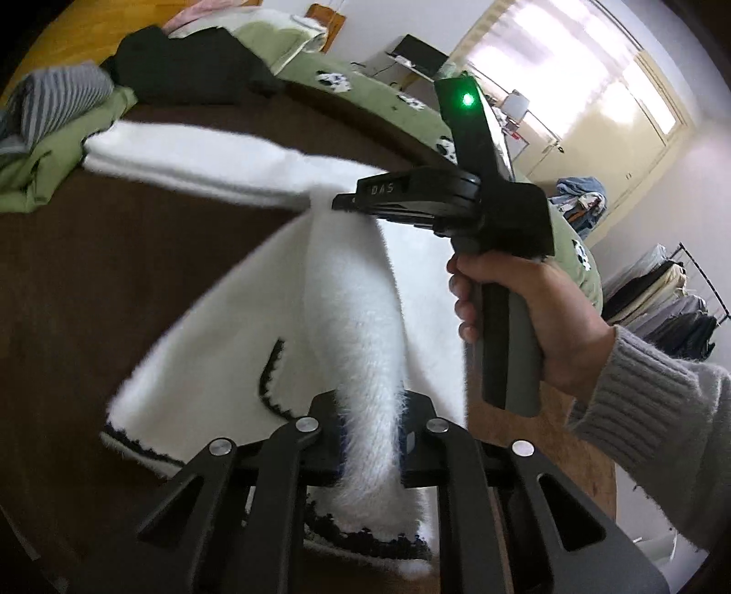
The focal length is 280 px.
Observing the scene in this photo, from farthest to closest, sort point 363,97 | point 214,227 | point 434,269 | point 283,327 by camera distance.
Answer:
point 363,97 > point 434,269 > point 214,227 > point 283,327

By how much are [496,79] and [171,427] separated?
2.372 meters

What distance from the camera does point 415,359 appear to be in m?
0.302

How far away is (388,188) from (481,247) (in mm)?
70

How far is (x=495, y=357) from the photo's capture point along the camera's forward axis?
0.164 m

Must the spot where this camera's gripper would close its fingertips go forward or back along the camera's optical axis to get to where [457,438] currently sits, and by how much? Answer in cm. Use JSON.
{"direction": "back", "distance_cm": 5.5}

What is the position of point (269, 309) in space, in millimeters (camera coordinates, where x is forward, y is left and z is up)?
(233, 86, -6)

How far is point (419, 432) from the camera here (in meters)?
0.085

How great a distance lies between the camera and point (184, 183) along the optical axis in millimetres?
276

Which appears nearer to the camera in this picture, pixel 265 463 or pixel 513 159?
pixel 265 463

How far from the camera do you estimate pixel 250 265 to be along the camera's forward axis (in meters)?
0.250

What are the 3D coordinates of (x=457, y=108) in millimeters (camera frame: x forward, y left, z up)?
(147, -59, 129)

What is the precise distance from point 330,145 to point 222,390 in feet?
1.806

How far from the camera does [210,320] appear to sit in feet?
0.649

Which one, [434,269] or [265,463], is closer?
[265,463]

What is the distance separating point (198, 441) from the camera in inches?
5.46

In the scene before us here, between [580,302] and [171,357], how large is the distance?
27.5cm

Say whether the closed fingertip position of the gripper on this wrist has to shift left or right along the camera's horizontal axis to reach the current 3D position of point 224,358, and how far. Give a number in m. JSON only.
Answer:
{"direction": "left", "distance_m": 0.107}

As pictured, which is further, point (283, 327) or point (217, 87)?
point (217, 87)

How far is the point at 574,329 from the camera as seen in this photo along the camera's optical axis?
130mm

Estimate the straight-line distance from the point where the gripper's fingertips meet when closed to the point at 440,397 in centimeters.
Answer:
18.6

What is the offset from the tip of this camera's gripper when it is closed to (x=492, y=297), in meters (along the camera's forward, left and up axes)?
(0.034, -0.079, 0.038)

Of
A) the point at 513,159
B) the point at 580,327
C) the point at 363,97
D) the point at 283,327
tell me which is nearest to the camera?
the point at 580,327

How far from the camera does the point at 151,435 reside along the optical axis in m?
0.123

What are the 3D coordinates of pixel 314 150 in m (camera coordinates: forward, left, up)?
(0.493, 0.109, 0.304)

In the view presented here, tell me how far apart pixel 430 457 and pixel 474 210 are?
12.5cm

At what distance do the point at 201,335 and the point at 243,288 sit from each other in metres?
0.063
